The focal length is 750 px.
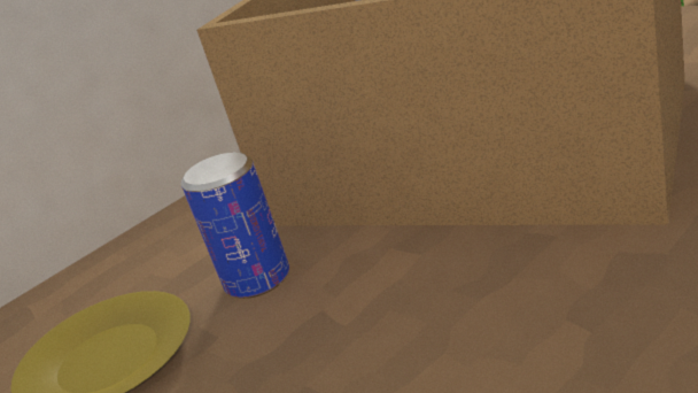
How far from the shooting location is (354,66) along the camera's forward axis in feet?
2.192

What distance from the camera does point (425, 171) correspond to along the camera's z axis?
2.286 feet

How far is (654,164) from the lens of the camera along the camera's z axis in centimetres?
60.7

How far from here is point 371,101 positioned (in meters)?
0.680

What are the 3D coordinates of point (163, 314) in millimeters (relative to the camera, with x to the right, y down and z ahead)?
(-170, 108, 688)

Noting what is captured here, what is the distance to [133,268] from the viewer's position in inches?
31.71

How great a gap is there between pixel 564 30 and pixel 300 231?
0.338 m

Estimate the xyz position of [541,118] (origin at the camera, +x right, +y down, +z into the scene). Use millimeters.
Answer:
(159, -64, 625)

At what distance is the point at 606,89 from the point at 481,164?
0.128m

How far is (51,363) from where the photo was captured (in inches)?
26.35

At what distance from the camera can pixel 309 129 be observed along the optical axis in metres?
0.723

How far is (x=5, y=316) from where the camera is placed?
0.785 meters

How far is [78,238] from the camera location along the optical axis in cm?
114.2

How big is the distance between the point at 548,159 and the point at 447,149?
89 millimetres

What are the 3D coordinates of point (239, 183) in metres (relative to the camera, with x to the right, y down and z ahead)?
(-0.094, -0.011, 0.645)

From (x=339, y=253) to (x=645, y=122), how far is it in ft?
0.977
